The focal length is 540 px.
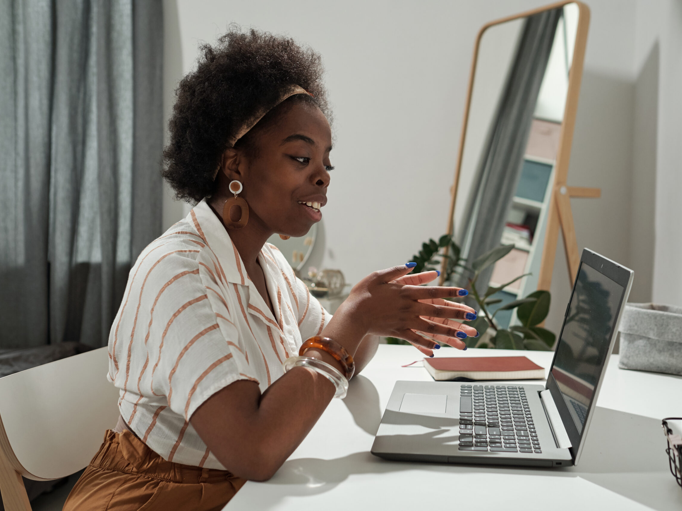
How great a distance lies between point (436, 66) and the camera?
240cm

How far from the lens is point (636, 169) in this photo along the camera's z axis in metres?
2.12

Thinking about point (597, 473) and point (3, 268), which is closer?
point (597, 473)

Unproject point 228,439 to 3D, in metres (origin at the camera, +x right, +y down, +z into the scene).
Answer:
(-0.13, 0.21, 0.63)

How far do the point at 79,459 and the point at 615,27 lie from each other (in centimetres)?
236

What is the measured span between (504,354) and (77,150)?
2.24m

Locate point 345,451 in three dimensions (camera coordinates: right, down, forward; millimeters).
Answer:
(6, 253, 697)

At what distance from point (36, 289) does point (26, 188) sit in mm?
466

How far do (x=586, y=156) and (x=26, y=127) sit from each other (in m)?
2.47

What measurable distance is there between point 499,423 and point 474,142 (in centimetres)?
165

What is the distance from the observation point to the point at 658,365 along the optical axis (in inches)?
40.5

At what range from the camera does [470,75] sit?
2246mm

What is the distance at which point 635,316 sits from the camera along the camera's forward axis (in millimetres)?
1048

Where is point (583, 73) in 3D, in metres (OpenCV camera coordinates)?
(1.00, -0.75, 2.21)

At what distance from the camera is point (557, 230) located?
1.86 metres

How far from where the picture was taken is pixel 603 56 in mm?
2188

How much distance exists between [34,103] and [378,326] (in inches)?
92.5

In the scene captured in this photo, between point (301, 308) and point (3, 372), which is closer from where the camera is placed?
point (301, 308)

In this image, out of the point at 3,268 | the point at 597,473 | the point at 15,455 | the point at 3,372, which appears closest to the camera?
the point at 597,473

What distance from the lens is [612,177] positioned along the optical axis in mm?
2208

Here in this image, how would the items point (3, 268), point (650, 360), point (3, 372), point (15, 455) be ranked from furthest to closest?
point (3, 268) → point (3, 372) → point (650, 360) → point (15, 455)

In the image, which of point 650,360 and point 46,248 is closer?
point 650,360

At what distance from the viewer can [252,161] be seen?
0.94 m
